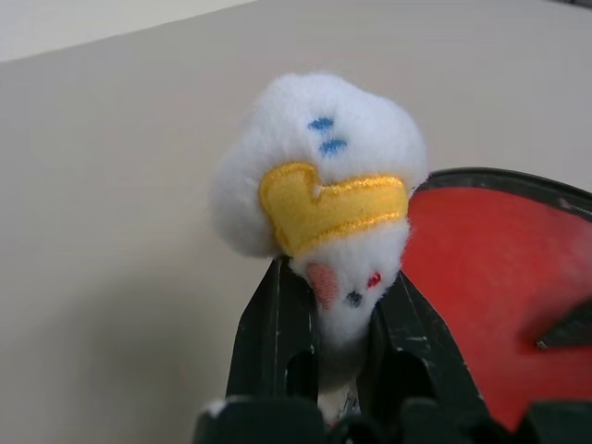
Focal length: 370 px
1. Find the distance between the white charm @ (319, 176) and the camera.
2.6 inches
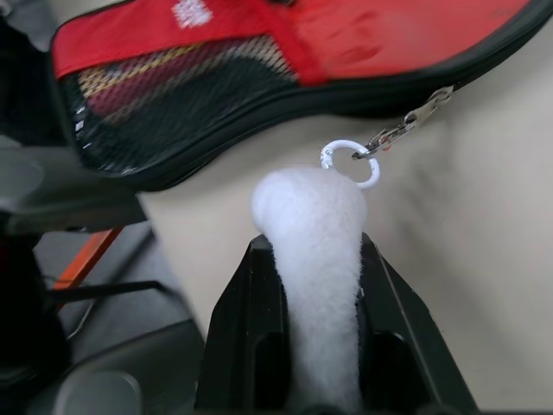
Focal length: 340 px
2. Find the distance between point (308, 181) and the camera.
3.0 inches
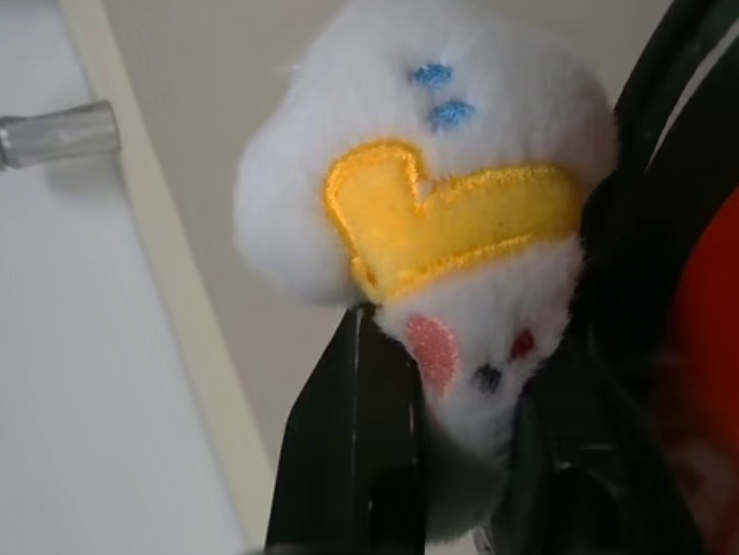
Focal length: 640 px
3. Find the distance between point (430, 310) and the camera.
2.7 inches
